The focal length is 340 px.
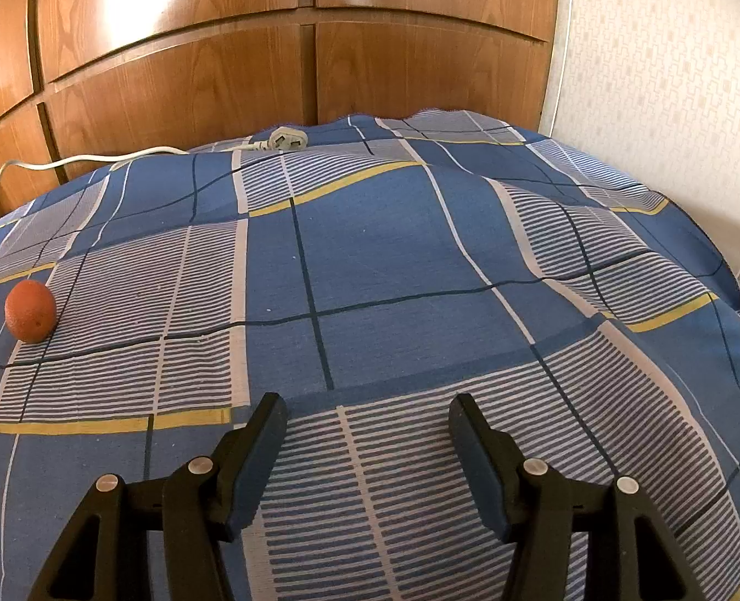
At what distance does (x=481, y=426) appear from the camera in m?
0.09

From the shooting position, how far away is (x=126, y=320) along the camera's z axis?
0.15m

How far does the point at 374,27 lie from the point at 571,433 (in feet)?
1.53

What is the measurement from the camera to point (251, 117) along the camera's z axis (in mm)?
372

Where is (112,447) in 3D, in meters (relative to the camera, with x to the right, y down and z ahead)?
(-0.105, 0.059, 0.098)

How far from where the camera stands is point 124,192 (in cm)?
25.6

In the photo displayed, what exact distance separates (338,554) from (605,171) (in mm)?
467

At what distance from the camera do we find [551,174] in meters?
0.31

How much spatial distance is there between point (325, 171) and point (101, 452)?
0.22 meters

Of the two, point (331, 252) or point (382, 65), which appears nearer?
point (331, 252)

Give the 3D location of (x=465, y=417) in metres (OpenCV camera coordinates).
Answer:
(0.030, 0.036, 0.097)

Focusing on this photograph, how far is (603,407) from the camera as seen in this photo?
11.6cm

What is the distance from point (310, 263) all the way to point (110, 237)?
0.591 feet

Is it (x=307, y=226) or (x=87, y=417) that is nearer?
(x=87, y=417)

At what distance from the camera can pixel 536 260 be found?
19.3cm

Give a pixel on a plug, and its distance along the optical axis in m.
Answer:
(287,139), 0.291 m

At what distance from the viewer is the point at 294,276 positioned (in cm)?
17.7

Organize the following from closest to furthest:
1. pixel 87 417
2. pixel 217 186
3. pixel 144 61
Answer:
1. pixel 87 417
2. pixel 217 186
3. pixel 144 61
